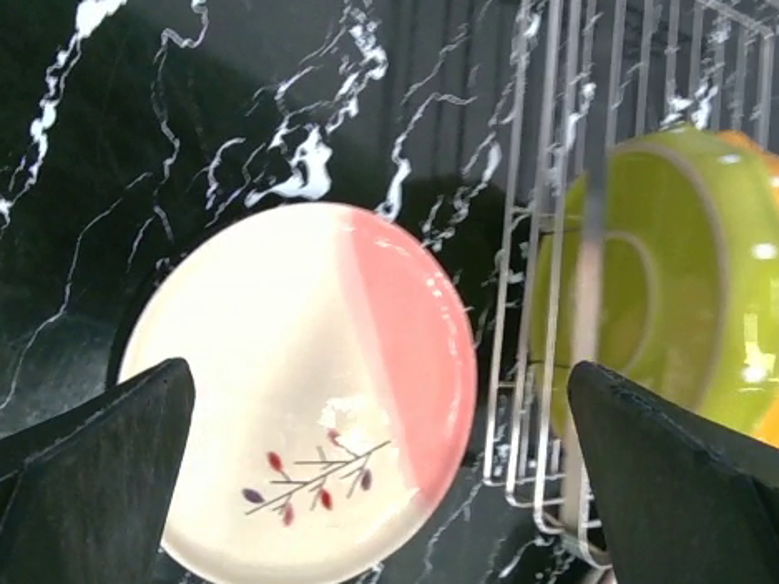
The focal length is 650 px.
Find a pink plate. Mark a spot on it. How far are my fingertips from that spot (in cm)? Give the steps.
Where the fingertips would meet: at (386, 378), depth ≈ 14.9 cm
Pink plate: at (316, 322), depth ≈ 35.1 cm
Forward = object depth − fingertip depth = 35.1 − 14.9 = 20.2 cm
Right of the fingertips ≈ -4.0 cm
Down from the fingertips ≈ -0.4 cm
Straight-line distance = √(forward² + right² + down²) = √(20.2² + (-4.0)² + (-0.4)²) = 20.6 cm
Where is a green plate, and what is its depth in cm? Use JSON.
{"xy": [700, 262], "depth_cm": 27.7}
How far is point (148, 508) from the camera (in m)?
0.12
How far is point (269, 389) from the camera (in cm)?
33.9
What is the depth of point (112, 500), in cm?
10.4
